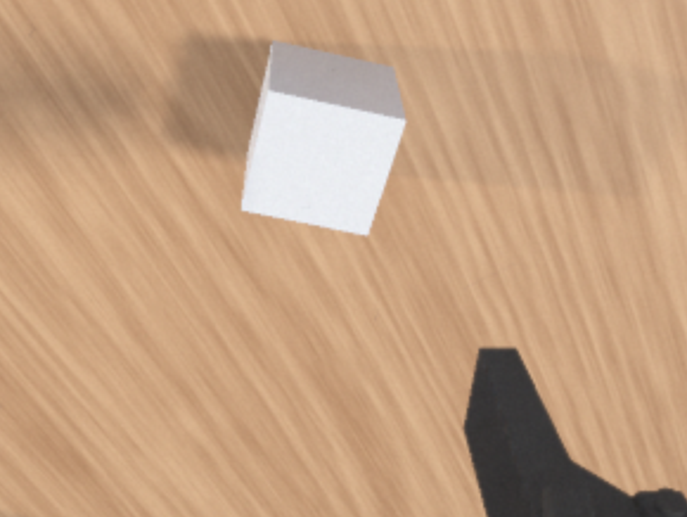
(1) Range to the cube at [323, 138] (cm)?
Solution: Around 22.5 centimetres.
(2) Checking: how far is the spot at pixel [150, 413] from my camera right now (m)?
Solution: Around 0.334 metres.
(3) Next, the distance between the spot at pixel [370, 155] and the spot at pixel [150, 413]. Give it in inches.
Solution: Around 6.5 inches.
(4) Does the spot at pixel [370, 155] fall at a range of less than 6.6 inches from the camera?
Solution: No.
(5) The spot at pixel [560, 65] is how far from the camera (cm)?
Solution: Around 25.7 centimetres.
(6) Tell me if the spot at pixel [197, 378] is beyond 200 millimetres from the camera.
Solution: Yes.
